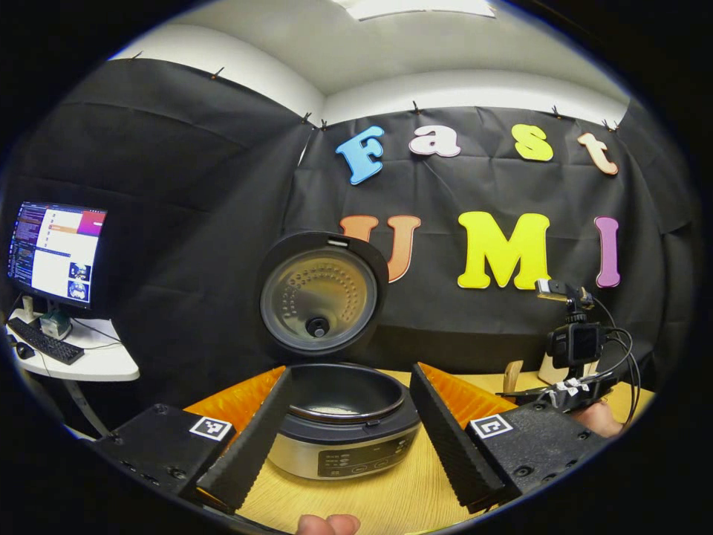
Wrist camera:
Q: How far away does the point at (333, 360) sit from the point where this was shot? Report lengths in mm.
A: Maybe 392mm.
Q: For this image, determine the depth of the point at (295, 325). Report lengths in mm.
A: 361mm or so.
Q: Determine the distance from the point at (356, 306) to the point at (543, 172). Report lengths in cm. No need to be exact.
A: About 87cm apart.
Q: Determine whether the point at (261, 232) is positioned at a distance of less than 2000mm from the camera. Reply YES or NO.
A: YES
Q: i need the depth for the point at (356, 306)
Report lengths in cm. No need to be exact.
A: The depth is 40cm.
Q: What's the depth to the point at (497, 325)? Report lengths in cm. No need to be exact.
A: Looks like 62cm.
